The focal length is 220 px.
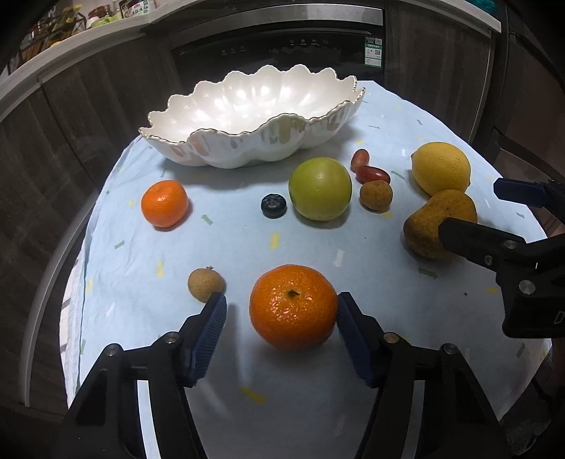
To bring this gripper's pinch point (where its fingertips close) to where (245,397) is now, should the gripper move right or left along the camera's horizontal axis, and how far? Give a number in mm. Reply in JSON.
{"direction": "left", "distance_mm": 19}

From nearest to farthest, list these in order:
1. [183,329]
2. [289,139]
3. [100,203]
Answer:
[183,329]
[289,139]
[100,203]

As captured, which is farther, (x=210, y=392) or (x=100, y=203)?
(x=100, y=203)

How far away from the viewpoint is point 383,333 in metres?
0.08

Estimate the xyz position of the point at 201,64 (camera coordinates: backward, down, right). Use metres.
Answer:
(-0.443, -0.508, -0.226)

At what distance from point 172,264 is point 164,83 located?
0.66 meters

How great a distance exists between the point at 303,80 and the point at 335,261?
31.4 cm

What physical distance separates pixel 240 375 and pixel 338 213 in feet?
0.41

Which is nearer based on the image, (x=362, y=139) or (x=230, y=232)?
(x=230, y=232)

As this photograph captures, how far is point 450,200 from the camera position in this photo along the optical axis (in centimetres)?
12.3

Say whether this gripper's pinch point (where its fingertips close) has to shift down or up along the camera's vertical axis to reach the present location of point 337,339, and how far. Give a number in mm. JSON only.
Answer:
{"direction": "down", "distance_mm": 23}

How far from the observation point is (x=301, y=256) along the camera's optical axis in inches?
5.99

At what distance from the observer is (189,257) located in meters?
0.16

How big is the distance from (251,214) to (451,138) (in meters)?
0.31

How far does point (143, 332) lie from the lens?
4.95 inches

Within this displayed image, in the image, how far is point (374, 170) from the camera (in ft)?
0.58

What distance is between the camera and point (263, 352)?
0.378 ft

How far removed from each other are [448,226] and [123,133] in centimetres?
64.5

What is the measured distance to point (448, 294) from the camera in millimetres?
116

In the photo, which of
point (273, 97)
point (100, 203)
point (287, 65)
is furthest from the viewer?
point (287, 65)

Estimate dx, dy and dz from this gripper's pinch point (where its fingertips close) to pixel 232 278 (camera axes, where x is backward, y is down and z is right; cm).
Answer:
(-1.7, -0.8, -3.3)

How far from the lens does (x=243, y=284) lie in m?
0.14

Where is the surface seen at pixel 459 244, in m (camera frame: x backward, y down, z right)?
(-0.083, 0.002, 0.091)

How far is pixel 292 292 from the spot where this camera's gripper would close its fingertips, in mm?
34

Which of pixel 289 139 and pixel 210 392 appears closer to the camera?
pixel 210 392

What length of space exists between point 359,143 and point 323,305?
0.694ft

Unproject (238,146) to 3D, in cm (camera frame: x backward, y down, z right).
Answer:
(-16.3, -7.6, -3.3)
